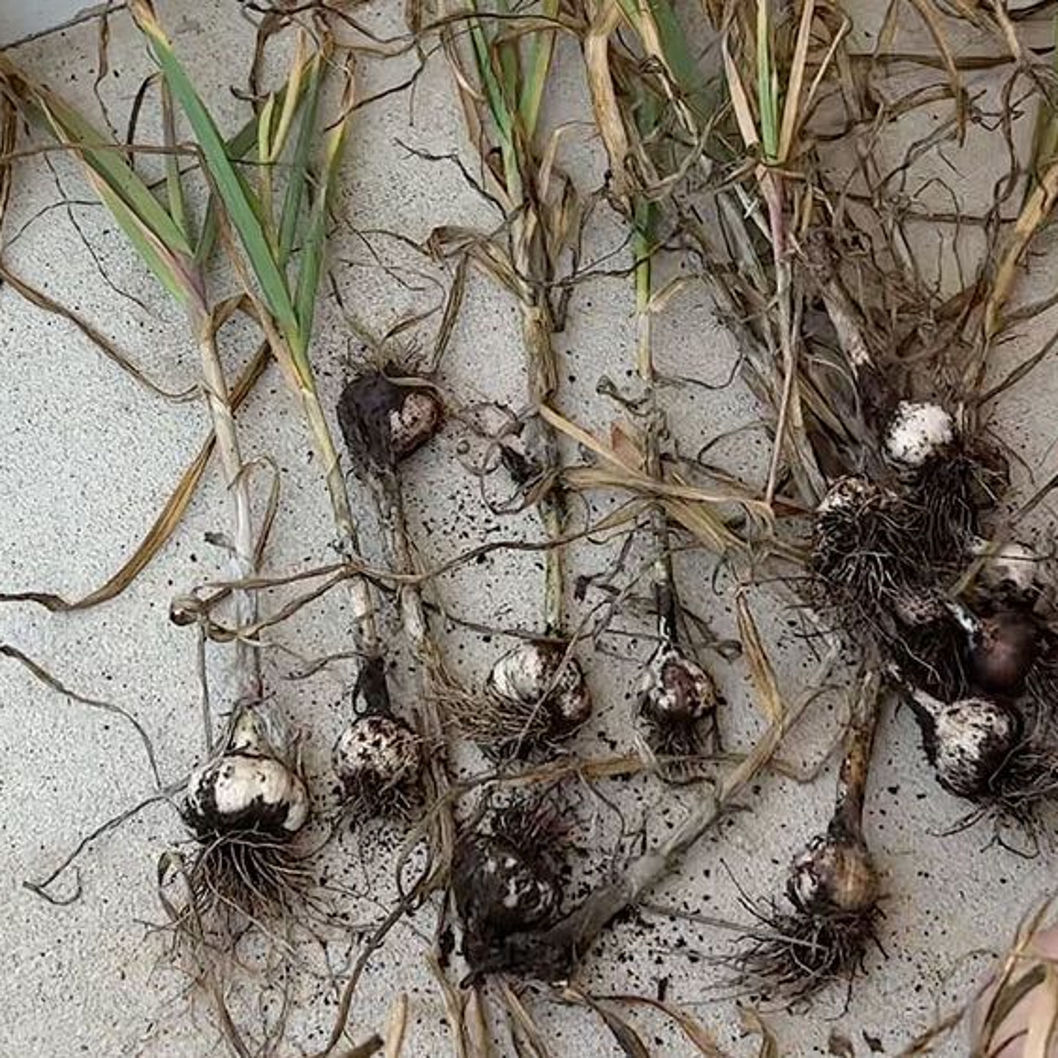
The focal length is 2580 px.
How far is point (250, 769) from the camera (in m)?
1.229
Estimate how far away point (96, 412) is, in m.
1.378
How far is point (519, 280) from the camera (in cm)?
138.3
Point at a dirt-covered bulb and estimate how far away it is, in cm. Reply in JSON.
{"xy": [245, 788], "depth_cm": 122.3}
